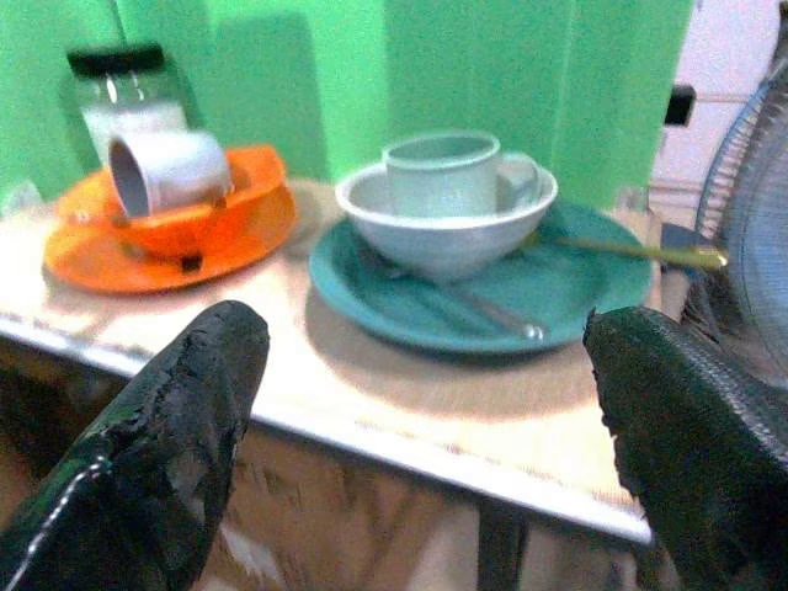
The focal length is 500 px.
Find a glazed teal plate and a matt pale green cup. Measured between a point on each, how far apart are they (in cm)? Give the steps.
Glazed teal plate: pixel (568, 288), depth ≈ 31.2 cm
Matt pale green cup: pixel (443, 172), depth ≈ 30.6 cm
Offset in the image plane ≈ 10.6 cm
Depth offset = 31.2 - 30.6 = 0.6 cm
Distance = sqrt(offset in the image plane^2 + depth offset^2) = sqrt(10.6^2 + 0.6^2) = 10.6 cm
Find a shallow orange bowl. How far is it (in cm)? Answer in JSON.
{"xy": [205, 209], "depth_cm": 34.6}
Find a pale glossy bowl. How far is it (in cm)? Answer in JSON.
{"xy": [431, 233], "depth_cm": 28.2}
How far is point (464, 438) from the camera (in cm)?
22.6
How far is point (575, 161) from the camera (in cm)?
42.3
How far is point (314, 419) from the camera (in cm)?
24.0
